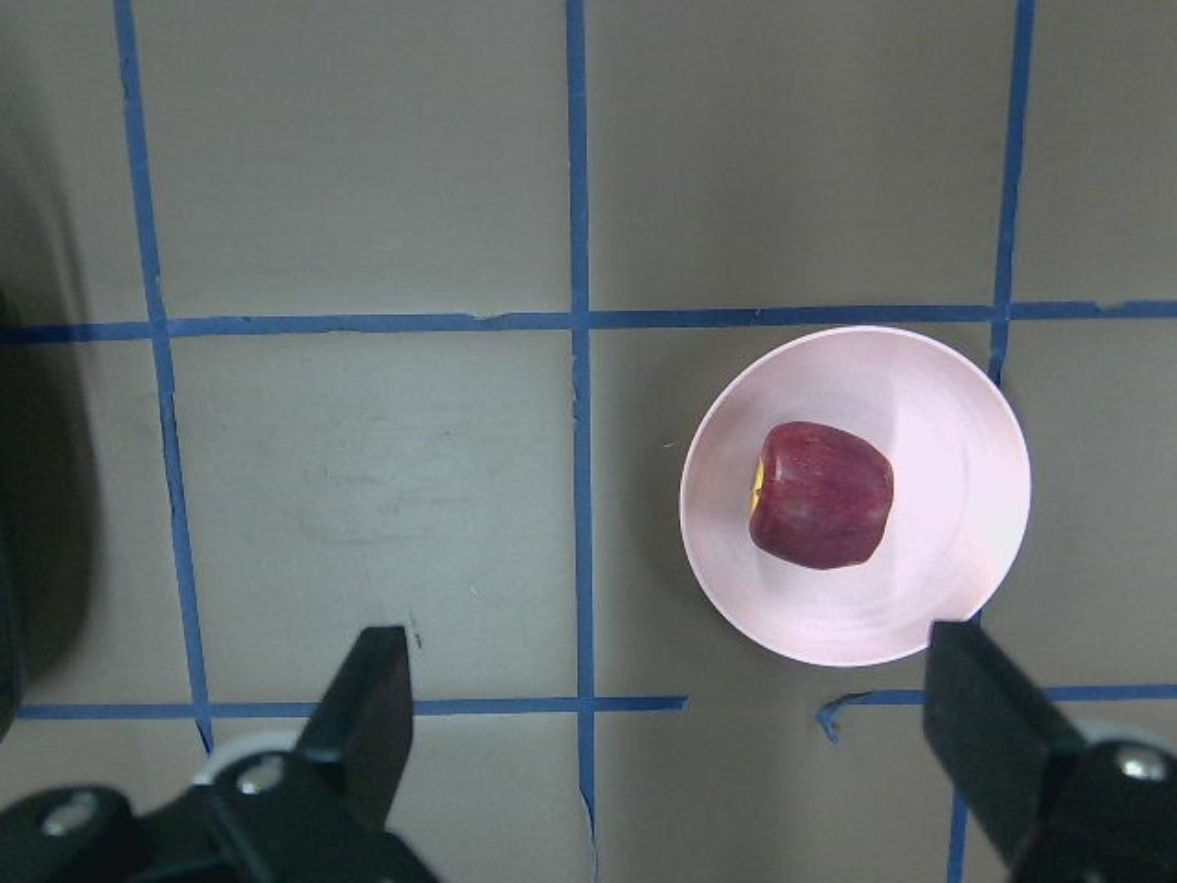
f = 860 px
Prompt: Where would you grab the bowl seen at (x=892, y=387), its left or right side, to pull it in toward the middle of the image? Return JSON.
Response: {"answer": "left"}

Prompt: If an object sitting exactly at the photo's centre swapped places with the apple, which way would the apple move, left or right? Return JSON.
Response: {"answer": "left"}

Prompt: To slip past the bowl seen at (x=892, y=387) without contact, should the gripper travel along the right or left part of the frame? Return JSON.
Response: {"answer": "left"}

